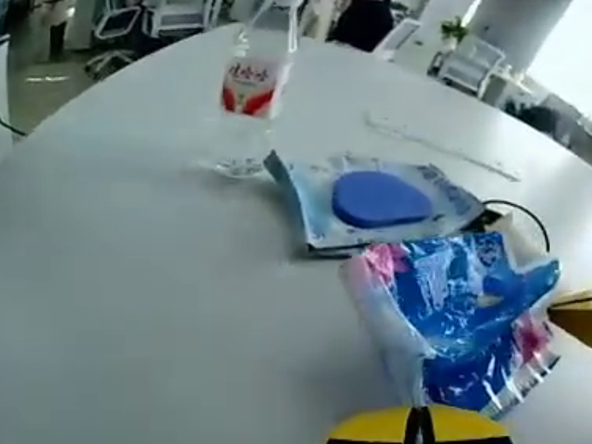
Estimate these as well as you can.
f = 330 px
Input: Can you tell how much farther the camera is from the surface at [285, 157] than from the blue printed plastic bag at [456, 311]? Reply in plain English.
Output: Something like 0.212 m.
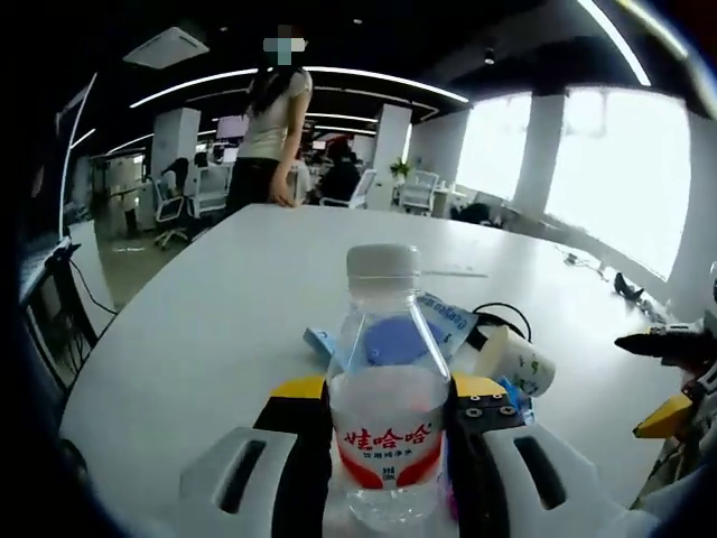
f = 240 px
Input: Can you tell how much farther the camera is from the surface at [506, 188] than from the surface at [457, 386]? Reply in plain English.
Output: Something like 2.847 m.
